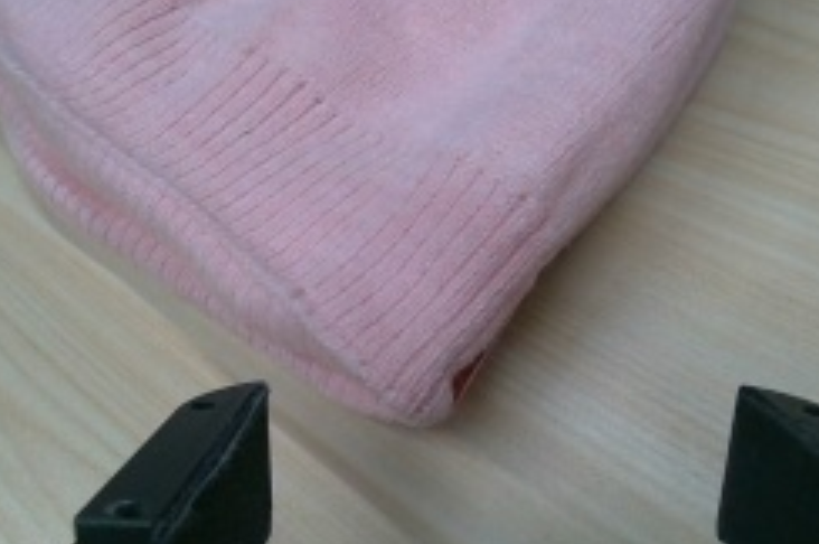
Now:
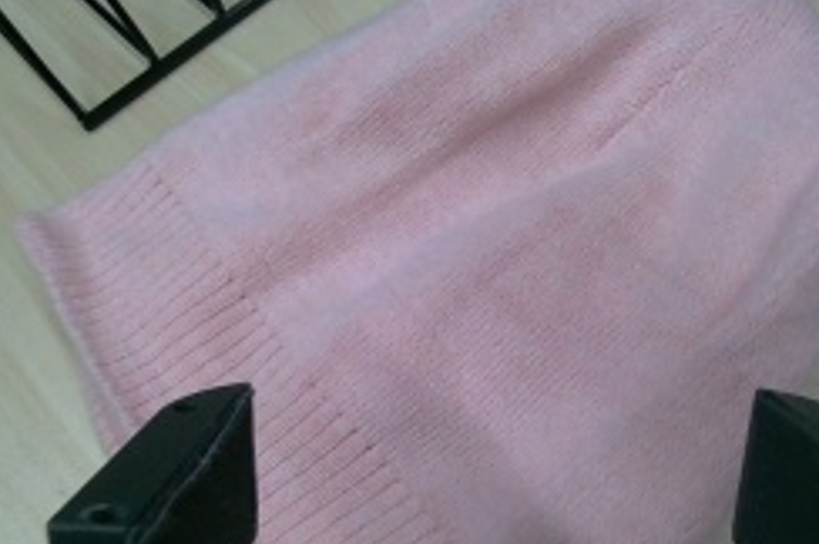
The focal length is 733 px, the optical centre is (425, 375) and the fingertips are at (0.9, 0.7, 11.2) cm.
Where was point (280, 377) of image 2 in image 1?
[218, 57]
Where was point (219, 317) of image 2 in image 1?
[150, 25]
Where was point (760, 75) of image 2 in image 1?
out of view
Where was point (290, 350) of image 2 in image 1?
[225, 35]
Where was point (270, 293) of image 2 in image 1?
[202, 6]
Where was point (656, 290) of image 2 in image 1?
out of view
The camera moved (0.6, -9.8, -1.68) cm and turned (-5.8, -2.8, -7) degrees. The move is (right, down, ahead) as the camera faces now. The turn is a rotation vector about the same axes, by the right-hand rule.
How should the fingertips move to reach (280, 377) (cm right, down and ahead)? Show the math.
Same point in image 1: (218, 57)
Lens distortion: small
Without the rotation = (218, 57) rotated by (5.8, 2.8, 7) degrees = (293, -53)
Shift in y = -53 - 377 = -430 px
Pixels from centre = -53 - 375 = -428 px
Depth = (focal length × move down - pixels from centre × move ahead) / shift = (733 × (-9.8) - (-428) × (-1.68)) / (-430) = (-7183.4 - 719.04) / (-430) = -7902.44 / (-430) = 18.4 cm
Right of the camera = (x - centre x) × depth / focal length = (280 - 425) × 18.4 / 733 = -3.6 cm
Down from the camera = (y - centre y) × depth / focal length = (377 - 375) × 18.4 / 733 = 0.1 cm
From the fingertips = (right, down, depth) - fingertips = (-3.6, 0.1, 18.4) - (0.9, 0.7, 11.2) = (-4.5, -0.6, 7.2) cm
Between the fingers? no
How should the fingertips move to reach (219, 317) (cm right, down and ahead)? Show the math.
Same point in image 1: (150, 25)
Lens distortion: small
Without the rotation = (150, 25) rotated by (5.8, 2.8, 7) degrees = (226, -95)
Shift in y = -95 - 317 = -412 px
Pixels from centre = -95 - 375 = -470 px
Depth = (focal length × move down - pixels from centre × move ahead) / shift = (733 × (-9.8) - (-470) × (-1.68)) / (-412) = (-7183.4 - 789.6) / (-412) = -7973 / (-412) = 19.4 cm
Right of the camera = (x - centre x) × depth / focal length = (219 - 425) × 19.4 / 733 = -5.5 cm
Down from the camera = (y - centre y) × depth / focal length = (317 - 375) × 19.4 / 733 = -1.5 cm
From the fingertips = (right, down, depth) - fingertips = (-5.5, -1.5, 19.4) - (0.9, 0.7, 11.2) = (-6.4, -2.2, 8.2) cm
Between the fingers? no
